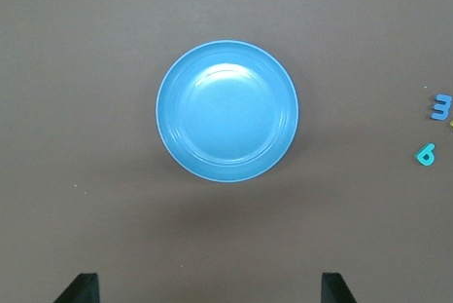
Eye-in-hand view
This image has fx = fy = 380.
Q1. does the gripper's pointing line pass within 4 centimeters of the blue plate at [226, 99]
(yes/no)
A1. no

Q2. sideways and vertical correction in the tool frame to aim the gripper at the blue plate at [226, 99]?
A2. Shift 2 millimeters left and 84 millimeters up.

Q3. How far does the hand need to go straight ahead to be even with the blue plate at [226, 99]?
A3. Looks like 383 millimeters.

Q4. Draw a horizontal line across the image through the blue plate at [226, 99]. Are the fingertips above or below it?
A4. In the image, the fingertips are below the blue plate at [226, 99].

